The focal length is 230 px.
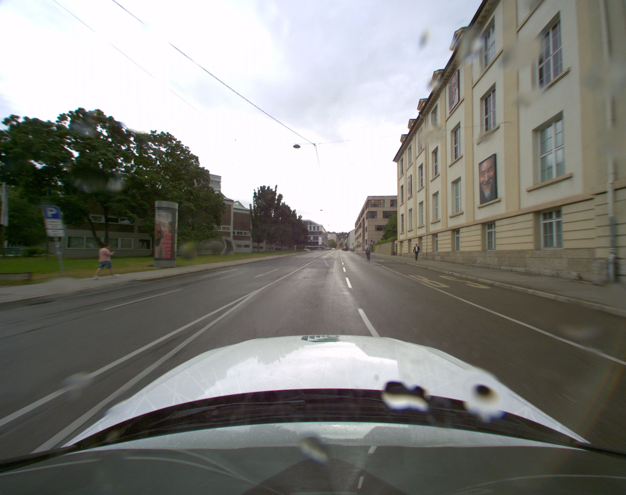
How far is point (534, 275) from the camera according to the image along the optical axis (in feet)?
37.5

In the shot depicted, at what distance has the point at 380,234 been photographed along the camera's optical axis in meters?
74.4

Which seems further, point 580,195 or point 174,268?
point 174,268

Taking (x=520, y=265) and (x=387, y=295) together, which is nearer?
(x=387, y=295)

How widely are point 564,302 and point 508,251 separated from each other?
8.63 meters

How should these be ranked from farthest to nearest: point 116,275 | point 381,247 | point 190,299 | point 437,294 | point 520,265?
1. point 381,247
2. point 520,265
3. point 116,275
4. point 437,294
5. point 190,299

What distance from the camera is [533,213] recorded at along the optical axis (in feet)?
40.4

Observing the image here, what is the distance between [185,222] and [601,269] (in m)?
36.7

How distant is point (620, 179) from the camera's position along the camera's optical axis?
7.91m

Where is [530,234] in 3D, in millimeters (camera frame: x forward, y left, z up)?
(12469, -11366, 621)

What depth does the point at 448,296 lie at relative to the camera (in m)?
7.44

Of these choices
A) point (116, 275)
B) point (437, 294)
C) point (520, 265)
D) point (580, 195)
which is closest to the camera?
point (437, 294)

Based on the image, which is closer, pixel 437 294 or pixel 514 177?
pixel 437 294

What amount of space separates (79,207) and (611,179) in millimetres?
35331

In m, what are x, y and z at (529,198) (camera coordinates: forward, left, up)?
(12.71, -11.52, 2.54)

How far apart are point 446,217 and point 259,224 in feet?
113

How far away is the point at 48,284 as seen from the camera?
9425 mm

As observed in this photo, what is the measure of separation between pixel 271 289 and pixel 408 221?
31134mm

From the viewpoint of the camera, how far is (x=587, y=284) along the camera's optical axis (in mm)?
8717

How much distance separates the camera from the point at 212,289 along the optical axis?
29.4ft

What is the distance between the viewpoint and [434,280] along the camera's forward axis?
1107 cm

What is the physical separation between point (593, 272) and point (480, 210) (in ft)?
30.3

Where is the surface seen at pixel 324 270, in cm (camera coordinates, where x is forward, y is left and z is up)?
(1555, -48, -158)
